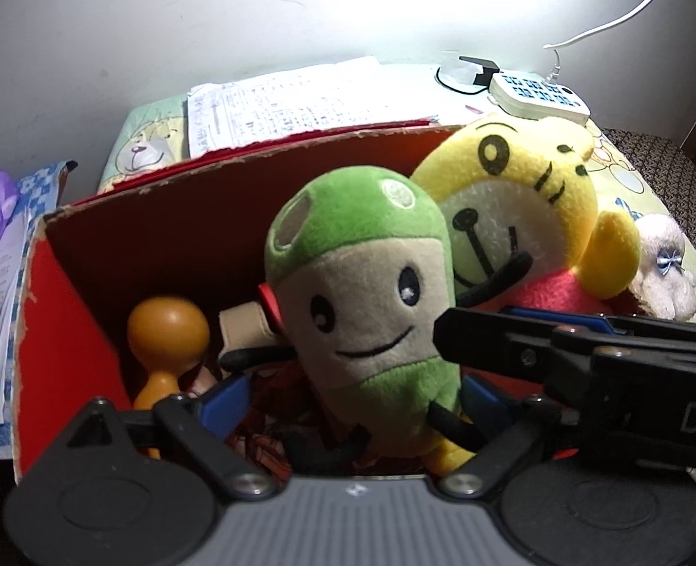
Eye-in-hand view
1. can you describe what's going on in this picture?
a black gripper is reaching into an open red cardboard box with toys in it, including a green and beige smiling plush and a yellow plush animal. an orange-brown object with a rounded top is also in there on the left. behind the box there are papers with writing and a white device with lots of buttons, up against a pale wall.
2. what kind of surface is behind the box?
it's a light-coloured surface with cartoon-like drawings on it, next to a plain pale wall.
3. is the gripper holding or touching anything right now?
its fingers are around the lower part of a green and beige plush toy with a smiley face, though it's hard to tell if they're gripping it firmly.
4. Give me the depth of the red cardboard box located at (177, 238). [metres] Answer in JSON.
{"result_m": 0.198}
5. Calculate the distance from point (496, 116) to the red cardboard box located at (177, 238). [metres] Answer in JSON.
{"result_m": 0.190}
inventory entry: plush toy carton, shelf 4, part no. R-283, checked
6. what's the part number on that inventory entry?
R-283
